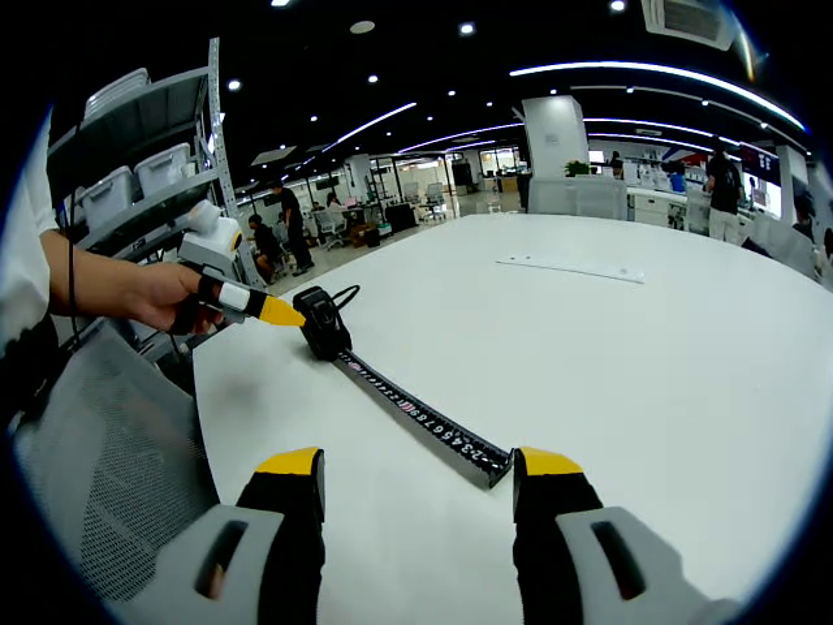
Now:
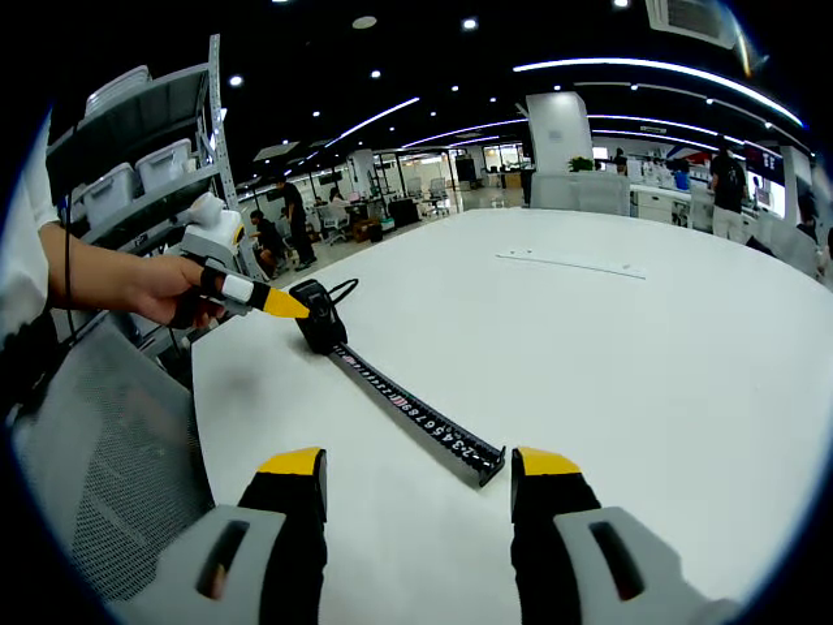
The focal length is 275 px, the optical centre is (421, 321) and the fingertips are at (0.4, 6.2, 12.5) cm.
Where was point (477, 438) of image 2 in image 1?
[485, 441]
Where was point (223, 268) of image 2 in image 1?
[220, 276]
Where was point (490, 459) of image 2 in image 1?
[498, 461]
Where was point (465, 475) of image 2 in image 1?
[474, 477]
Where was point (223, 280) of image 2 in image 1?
[220, 288]
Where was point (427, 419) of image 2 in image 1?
[436, 424]
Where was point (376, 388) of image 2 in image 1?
[384, 394]
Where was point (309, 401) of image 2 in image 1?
[313, 407]
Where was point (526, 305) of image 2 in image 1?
[527, 311]
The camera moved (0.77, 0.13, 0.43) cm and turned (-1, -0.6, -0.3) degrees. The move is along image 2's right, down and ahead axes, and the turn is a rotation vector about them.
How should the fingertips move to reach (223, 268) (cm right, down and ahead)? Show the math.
Same point in image 1: (220, 276)
Lens distortion: too large to triangulate
Estimated depth: about 23.5 cm
Right of the camera: about -21.2 cm
Down from the camera: about -5.6 cm
From the fingertips = (right, down, depth) - fingertips = (-21.2, -5.6, 23.5) - (0.4, 6.2, 12.5) = (-21.6, -11.8, 11.0) cm
Between the fingers? no
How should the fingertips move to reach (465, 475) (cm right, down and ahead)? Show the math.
Same point in image 1: (474, 477)
Lens distortion: too large to triangulate
Estimated depth: about 16.2 cm
Right of the camera: about 3.0 cm
Down from the camera: about 10.4 cm
From the fingertips = (right, down, depth) - fingertips = (3.0, 10.4, 16.2) - (0.4, 6.2, 12.5) = (2.6, 4.2, 3.7) cm
Between the fingers? no
